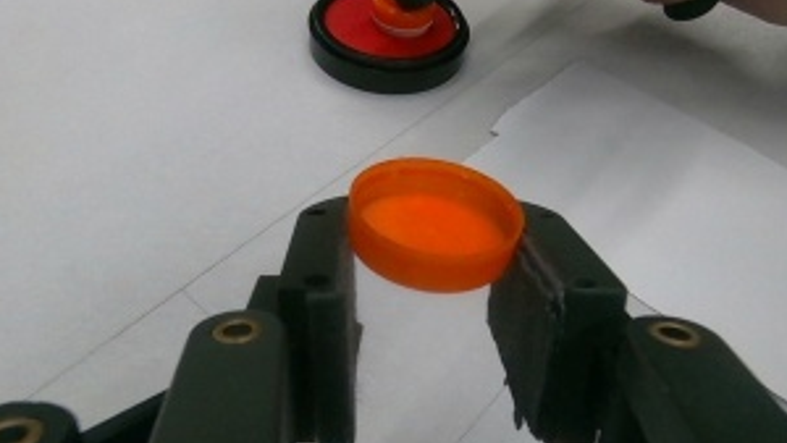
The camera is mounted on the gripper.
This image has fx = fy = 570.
Does reaching the red disc at x=350, y=19 with the camera take a longer move than reaching the orange round cap at x=434, y=216?
yes
In a NumPy image array indexed as img[row, col] with row 0 at the top, is the row index of the orange round cap at x=434, y=216 smaller than that of the red disc at x=350, y=19?
no
Which of the orange round cap at x=434, y=216 or the red disc at x=350, y=19 could the wrist camera touch with a shorter straight move?
the orange round cap
